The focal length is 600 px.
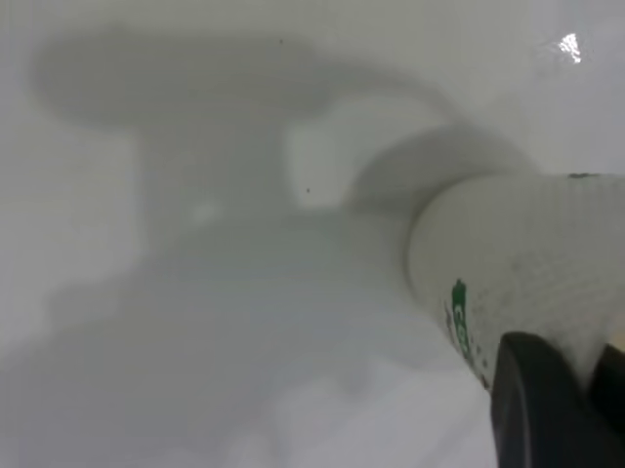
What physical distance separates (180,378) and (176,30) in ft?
0.411

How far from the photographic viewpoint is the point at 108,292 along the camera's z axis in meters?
0.215

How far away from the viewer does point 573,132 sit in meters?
0.241

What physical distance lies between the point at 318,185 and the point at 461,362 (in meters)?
0.094

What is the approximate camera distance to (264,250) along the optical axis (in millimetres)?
224

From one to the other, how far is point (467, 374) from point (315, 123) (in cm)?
12.0

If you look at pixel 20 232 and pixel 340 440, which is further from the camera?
pixel 340 440

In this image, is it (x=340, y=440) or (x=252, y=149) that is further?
(x=340, y=440)

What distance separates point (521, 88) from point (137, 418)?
7.59 inches

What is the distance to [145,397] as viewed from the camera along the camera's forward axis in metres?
0.223

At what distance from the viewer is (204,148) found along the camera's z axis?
0.214 metres

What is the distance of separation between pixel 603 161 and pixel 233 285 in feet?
0.515

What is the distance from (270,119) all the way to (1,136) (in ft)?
0.294

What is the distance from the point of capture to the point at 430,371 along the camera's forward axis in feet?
0.802

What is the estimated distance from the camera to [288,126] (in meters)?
0.219

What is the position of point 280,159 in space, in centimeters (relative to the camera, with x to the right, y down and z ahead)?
(-1.4, -3.0, 22.0)

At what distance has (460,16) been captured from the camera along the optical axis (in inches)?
8.88

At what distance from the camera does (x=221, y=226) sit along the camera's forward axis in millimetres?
219

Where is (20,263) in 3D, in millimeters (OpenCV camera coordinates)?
(-103, 8, 208)

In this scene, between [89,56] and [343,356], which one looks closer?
[89,56]

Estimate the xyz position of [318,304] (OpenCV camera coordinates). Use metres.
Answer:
(0.000, 0.025, 0.231)
